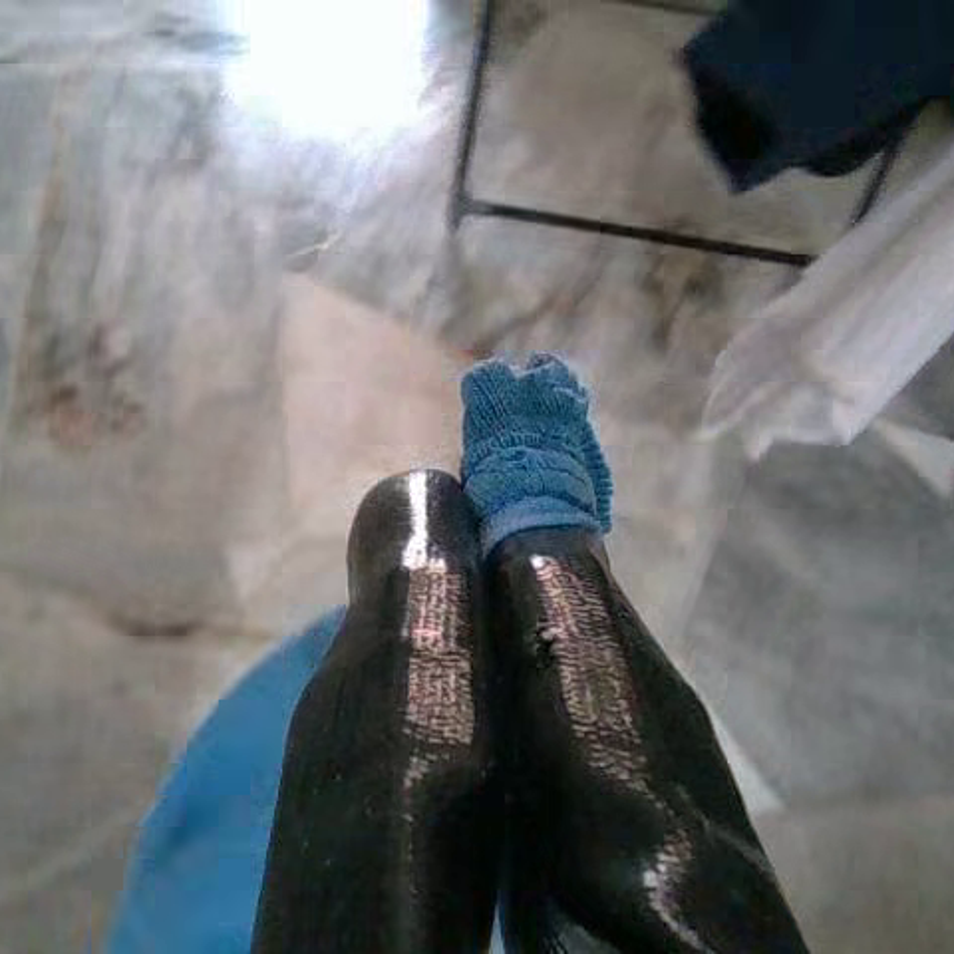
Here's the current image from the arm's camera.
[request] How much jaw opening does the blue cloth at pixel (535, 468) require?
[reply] 0.6 inches
